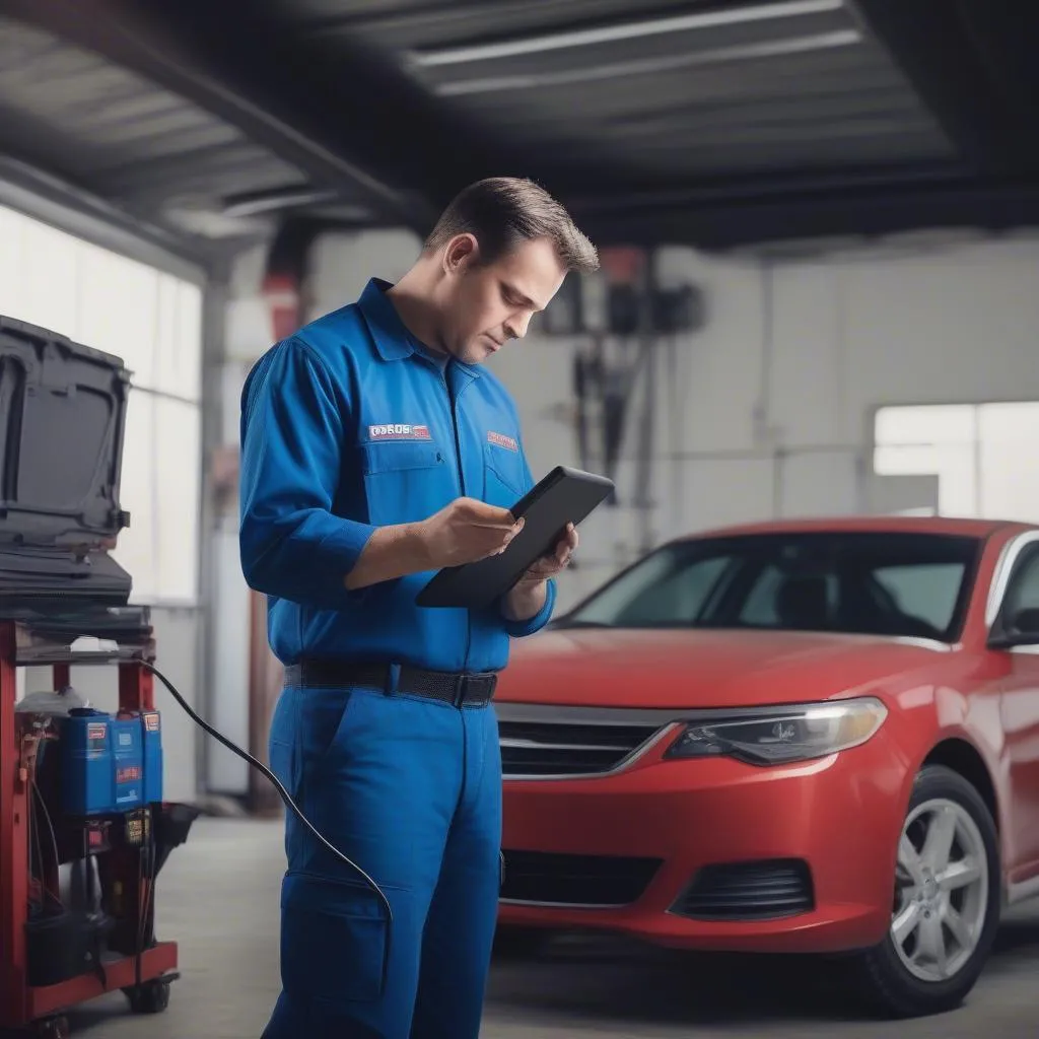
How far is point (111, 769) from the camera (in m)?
4.277
